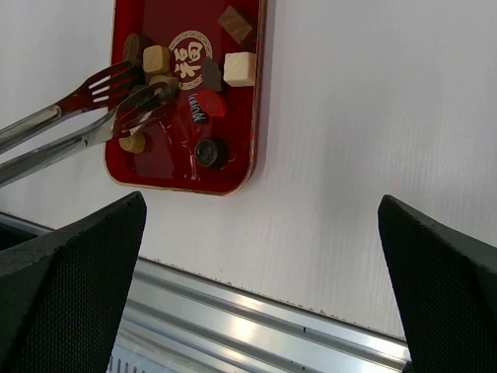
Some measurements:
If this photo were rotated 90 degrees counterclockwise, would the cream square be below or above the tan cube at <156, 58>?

Above

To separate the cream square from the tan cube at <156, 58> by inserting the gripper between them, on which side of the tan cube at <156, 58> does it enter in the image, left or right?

Right

